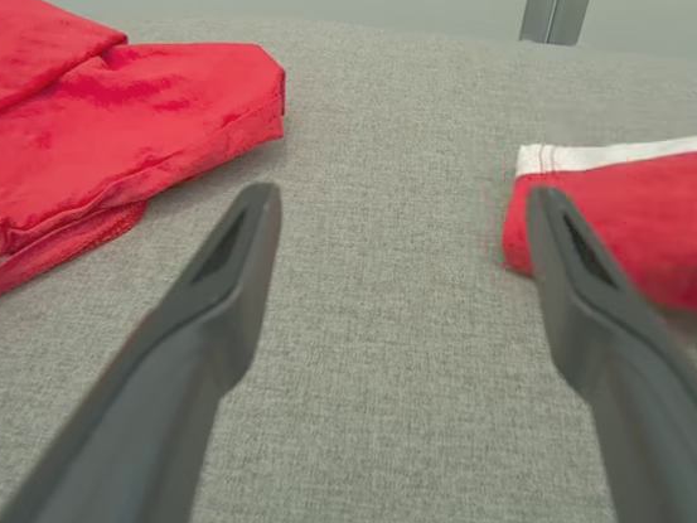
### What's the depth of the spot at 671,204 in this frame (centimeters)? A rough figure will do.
approx. 21 cm

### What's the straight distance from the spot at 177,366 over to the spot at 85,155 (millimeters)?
approx. 208 mm

